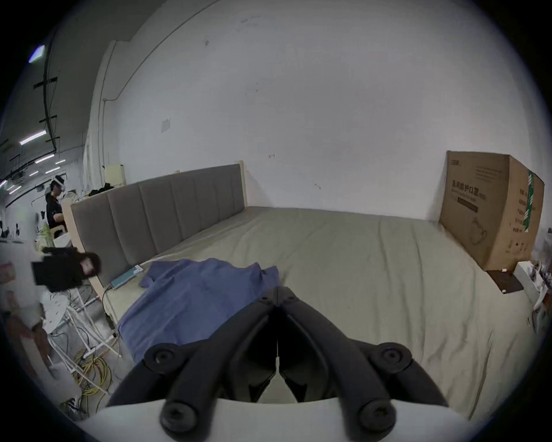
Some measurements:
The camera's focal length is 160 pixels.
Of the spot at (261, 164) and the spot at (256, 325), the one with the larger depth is the spot at (261, 164).
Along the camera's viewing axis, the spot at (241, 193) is 1258 millimeters out.
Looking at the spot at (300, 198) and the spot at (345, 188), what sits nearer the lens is the spot at (345, 188).
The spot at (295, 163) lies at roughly 1096 millimeters from the camera.
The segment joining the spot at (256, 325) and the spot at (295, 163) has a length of 1132 millimeters.
